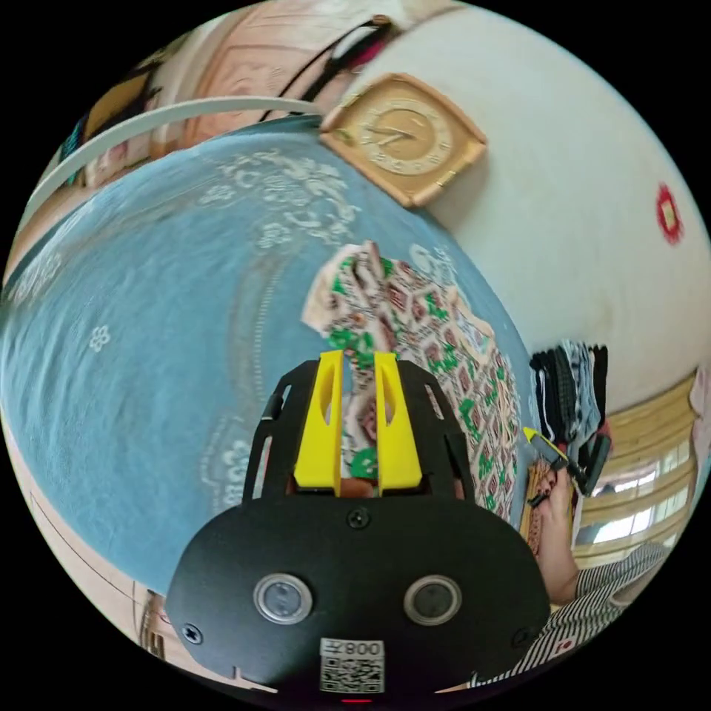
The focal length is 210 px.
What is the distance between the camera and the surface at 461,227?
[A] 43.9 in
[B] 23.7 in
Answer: B
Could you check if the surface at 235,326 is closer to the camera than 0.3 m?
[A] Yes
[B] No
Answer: A
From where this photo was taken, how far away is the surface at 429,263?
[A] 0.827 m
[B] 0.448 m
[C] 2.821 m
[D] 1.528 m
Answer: B
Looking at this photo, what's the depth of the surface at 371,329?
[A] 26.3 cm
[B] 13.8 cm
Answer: A
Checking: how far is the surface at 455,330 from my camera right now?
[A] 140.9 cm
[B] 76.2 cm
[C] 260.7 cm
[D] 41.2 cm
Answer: D
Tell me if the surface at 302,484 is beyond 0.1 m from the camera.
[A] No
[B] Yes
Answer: A
